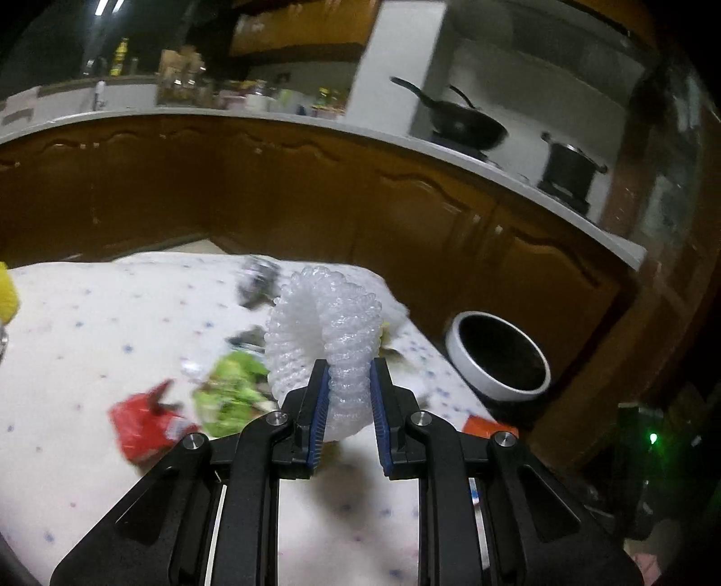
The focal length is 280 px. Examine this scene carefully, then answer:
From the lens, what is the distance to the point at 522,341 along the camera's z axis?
465 mm

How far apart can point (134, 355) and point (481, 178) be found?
2.753ft

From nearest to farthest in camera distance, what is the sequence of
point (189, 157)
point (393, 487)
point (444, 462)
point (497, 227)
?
point (444, 462) → point (393, 487) → point (497, 227) → point (189, 157)

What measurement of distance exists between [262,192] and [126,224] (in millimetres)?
732

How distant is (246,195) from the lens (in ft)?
3.953

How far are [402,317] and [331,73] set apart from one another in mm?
1722

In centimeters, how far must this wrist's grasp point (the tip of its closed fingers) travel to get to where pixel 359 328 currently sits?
2.3

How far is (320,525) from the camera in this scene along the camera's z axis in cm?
16.6

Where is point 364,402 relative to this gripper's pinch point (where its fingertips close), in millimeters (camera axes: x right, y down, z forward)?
(8, 12, -14)

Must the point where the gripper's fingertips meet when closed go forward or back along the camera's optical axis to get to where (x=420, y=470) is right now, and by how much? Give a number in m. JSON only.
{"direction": "back", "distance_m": 0.067}

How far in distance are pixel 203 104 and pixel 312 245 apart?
1323 millimetres

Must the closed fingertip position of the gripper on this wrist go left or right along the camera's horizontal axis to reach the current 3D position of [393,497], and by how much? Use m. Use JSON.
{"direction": "right", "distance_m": 0.041}

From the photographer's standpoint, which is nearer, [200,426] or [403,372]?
[200,426]

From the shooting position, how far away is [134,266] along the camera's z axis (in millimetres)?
368

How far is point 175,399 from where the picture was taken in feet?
0.734

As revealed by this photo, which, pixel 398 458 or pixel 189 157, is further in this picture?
pixel 189 157

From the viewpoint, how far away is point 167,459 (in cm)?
5.4

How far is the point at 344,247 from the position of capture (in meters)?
0.997

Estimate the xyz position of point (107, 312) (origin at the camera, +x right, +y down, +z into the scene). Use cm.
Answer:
(-32.5, 2.1, 27.2)

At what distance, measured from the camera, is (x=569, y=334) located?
630mm

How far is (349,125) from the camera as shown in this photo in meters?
0.797

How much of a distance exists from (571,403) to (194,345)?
1.068m

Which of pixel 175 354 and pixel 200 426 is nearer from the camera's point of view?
pixel 200 426

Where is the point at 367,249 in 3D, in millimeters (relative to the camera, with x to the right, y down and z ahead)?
(68, -160, 948)

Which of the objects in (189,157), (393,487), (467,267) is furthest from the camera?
(189,157)

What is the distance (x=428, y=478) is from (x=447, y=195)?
2.632 ft

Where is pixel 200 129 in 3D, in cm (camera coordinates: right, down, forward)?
(-75.6, -86.0, 109.8)
